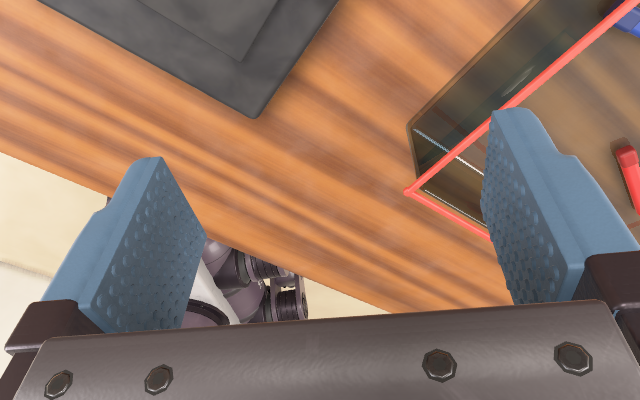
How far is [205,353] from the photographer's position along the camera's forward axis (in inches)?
2.65

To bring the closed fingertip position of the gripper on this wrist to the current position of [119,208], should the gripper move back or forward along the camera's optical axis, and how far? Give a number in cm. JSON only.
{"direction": "back", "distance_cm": 2.2}

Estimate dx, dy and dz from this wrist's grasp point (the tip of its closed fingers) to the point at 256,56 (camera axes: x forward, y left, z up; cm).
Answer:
(21.6, 5.6, 11.4)

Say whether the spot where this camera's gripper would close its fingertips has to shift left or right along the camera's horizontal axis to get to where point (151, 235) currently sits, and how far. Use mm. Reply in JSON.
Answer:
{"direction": "left", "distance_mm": 49}

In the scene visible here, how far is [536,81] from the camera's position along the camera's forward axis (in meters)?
0.275

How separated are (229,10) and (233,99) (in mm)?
81

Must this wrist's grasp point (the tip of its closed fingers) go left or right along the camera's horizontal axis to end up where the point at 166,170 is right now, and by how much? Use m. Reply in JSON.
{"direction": "left", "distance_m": 0.049}

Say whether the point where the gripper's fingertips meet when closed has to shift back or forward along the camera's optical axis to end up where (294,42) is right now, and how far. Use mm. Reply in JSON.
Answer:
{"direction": "forward", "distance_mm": 206}

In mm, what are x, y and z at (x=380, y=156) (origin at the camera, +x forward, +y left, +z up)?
(446, -65, 47)

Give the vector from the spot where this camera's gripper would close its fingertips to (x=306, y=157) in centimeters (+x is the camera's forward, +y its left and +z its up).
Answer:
(31.8, 1.7, 4.0)

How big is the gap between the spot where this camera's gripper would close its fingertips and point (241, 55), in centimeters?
24.9

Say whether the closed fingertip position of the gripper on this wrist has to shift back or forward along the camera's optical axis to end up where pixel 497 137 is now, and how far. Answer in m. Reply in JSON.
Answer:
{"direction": "back", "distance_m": 0.023}

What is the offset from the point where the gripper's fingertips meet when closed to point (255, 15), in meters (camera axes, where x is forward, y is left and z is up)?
(0.188, 0.052, 0.136)

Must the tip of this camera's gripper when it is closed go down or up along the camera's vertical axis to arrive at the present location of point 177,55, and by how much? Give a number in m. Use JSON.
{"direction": "up", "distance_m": 0.116}

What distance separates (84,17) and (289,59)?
0.164m

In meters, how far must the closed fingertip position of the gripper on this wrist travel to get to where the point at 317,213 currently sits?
0.381

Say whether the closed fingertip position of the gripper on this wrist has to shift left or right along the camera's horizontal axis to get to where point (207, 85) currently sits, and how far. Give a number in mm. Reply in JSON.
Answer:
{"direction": "left", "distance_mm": 102}

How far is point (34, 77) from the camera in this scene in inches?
15.37

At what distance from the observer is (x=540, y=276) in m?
0.087

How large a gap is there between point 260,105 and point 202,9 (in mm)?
93
